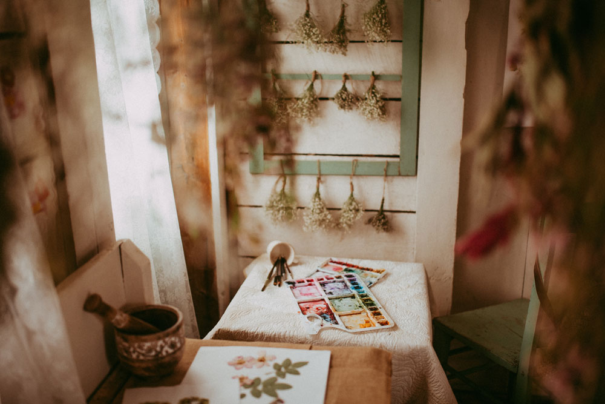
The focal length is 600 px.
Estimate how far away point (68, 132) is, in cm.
106.8
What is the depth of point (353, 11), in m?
1.672
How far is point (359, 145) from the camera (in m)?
1.758
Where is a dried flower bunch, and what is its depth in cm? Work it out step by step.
Pixel: (317, 212)
Opposite edges: (316, 231), (318, 162)
Size in pixels = sqrt((318 - 316)^2 + (231 - 162)^2) = 69 px
True size: about 20.5 cm
Distance from the camera = focal length * true size / size in pixels = 600 * 20.5 / 69 = 178.3 cm
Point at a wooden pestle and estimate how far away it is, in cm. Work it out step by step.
Pixel: (118, 317)
Opposite edges: (85, 301), (158, 332)
Size in pixels = sqrt((158 - 85)^2 + (332 - 301)^2) = 79 px
True size: about 14.0 cm
Distance from the camera = focal length * true size / size in pixels = 600 * 14.0 / 79 = 106.3 cm
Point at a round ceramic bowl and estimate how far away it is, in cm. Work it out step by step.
Pixel: (153, 344)
Opposite edges: (132, 372), (175, 307)
Size in pixels = sqrt((175 - 132)^2 + (372 - 307)^2) = 78 px
True size: about 13.8 cm
Distance from the camera = focal length * true size / size in pixels = 600 * 13.8 / 78 = 106.2 cm
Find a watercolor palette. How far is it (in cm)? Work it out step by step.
Pixel: (340, 301)
Opposite edges: (285, 283), (393, 322)
Size in pixels = sqrt((393 - 285)^2 + (322 - 283)^2) = 115 px
True size: about 28.1 cm
Distance from the camera = focal length * true size / size in pixels = 600 * 28.1 / 115 = 146.6 cm
